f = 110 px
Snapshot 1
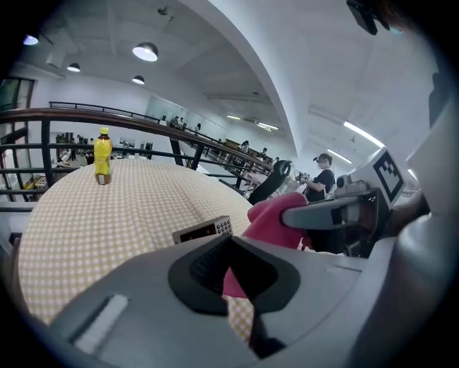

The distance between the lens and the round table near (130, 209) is 0.9 feet.
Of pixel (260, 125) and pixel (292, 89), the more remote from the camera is pixel (260, 125).
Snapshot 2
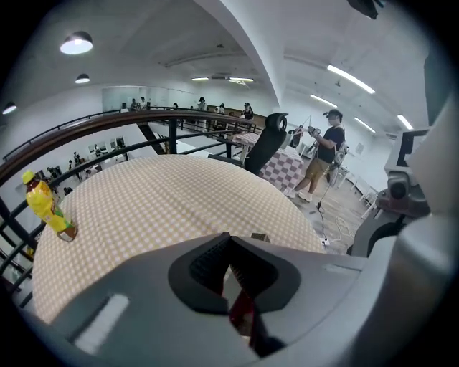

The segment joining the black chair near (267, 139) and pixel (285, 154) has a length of 1.8 feet.
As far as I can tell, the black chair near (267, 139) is 3.0 feet from the camera.
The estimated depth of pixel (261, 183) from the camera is 1.7 feet.
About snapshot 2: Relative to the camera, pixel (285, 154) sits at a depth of 4.2 feet.
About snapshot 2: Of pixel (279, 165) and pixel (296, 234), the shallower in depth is pixel (296, 234).
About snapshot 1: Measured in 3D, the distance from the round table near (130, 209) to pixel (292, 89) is 10.4 feet.
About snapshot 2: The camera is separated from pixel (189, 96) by 19.4 feet.
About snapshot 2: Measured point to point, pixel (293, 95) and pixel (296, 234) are 23.2 feet apart.
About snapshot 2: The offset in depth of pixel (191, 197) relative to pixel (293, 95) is -13.1 feet.
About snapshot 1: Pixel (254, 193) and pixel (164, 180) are 3.3 feet apart.
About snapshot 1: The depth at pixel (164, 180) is 1.8 feet.
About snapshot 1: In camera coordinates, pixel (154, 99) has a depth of 14.5 feet.
